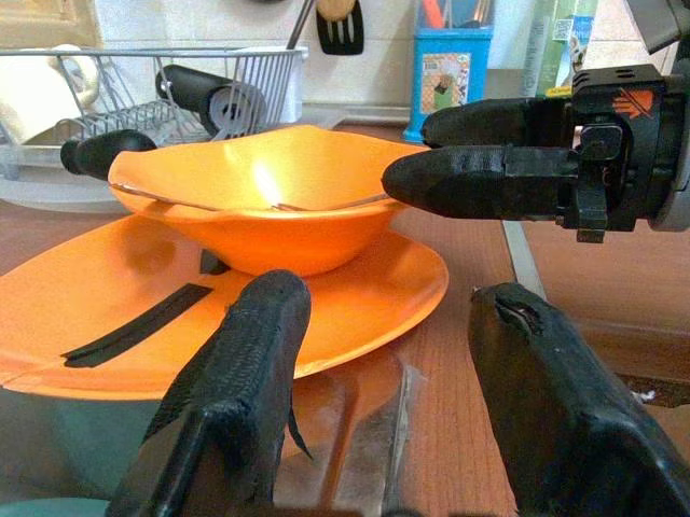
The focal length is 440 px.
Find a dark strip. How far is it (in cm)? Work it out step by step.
Location: (135, 324)
Endpoints: (69, 367), (209, 287)
Size in pixels = sqrt((209 - 69)^2 + (367 - 287)^2) = 161 px
Actual size ≈ 7.9 cm
Distance = focal length * actual size / size in pixels = 440 * 7.9 / 161 = 21.6 cm
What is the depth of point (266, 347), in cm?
7.0
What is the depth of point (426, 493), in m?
0.147
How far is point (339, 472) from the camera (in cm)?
15.0
